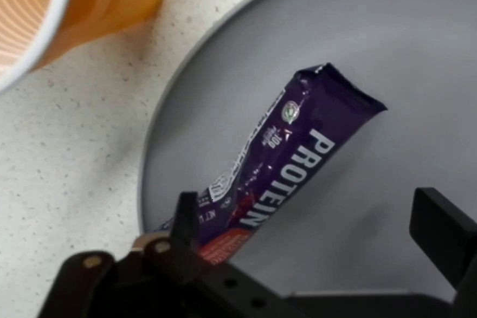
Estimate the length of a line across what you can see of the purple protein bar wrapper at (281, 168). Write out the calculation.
Actual size ≈ 3.5 cm
Edge pixels: (250, 135), (299, 187)
Size in pixels = √((299 − 250)² + (187 − 135)²) = 71 px
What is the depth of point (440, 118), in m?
0.191
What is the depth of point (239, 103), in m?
0.202
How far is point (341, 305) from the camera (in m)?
0.089
